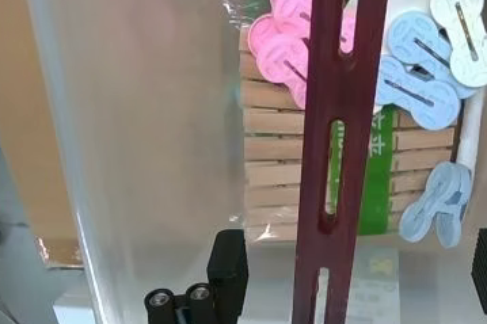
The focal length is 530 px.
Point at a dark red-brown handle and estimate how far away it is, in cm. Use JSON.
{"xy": [341, 95], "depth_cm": 13.7}
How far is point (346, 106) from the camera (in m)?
0.14
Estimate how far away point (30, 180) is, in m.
0.39
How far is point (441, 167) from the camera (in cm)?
30.6
